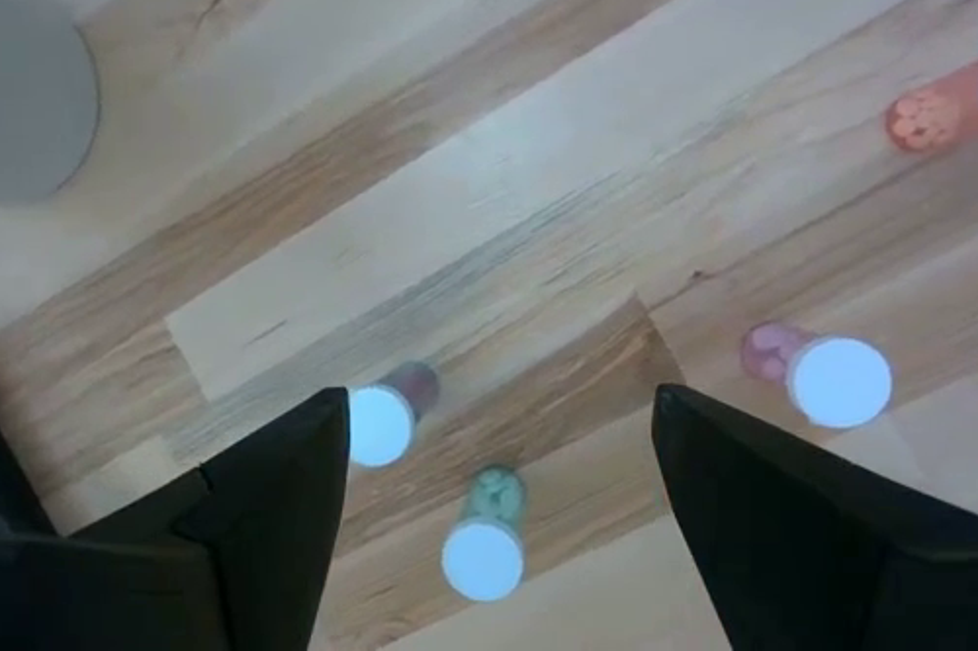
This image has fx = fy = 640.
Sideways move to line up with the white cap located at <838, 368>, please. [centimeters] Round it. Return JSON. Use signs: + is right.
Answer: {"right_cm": 10}
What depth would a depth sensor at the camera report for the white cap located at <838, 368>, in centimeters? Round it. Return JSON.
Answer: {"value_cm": 18}
